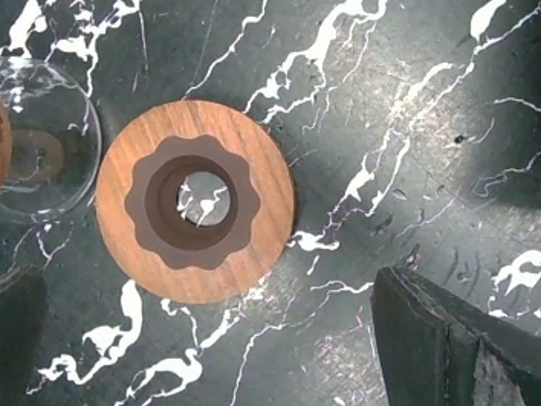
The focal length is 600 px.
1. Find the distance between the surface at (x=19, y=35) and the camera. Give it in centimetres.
About 32.4 centimeters
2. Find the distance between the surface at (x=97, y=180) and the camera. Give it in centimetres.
About 32.7 centimeters
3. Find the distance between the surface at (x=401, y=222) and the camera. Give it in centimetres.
About 30.6 centimeters
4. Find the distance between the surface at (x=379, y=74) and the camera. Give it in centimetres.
About 30.1 centimeters
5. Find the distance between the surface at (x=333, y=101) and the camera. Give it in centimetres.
About 30.5 centimeters
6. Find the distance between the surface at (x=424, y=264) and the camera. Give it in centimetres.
About 30.6 centimeters
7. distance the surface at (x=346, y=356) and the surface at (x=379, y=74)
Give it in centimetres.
About 14.6 centimeters
